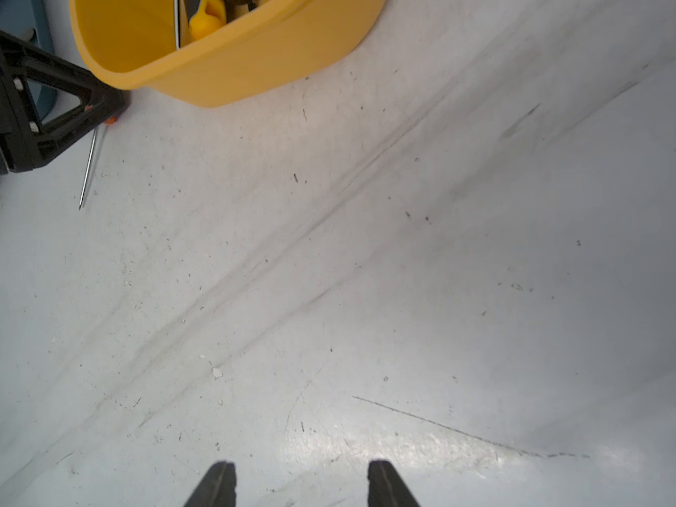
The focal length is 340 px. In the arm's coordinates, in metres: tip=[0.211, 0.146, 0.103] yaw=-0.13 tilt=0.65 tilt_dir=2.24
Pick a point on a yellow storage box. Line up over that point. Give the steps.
Yellow storage box: pixel (312, 19)
Spot straight below the gripper: (387, 387)
Gap right in the picture ~ -0.018 m
Gap up in the picture ~ 0.146 m
Picture right, in the arm's axes = (cos(yaw), sin(yaw)) = (cos(-0.13), sin(-0.13)) = (0.992, -0.130)
Picture up, in the arm's axes = (-sin(yaw), cos(yaw)) = (0.130, 0.992)
Move = gap right * picture right + gap up * picture up = -0.018 * (0.992, -0.130) + 0.146 * (0.130, 0.992) = (0.001, 0.147) m
Target = tip + move = (0.211, 0.146) + (0.001, 0.147) = (0.212, 0.293) m
Distance to move = sqrt(0.001**2 + 0.147**2) = 0.147 m
Already lined up (within 0.02 m)? 0.147 >= 0.02, so no
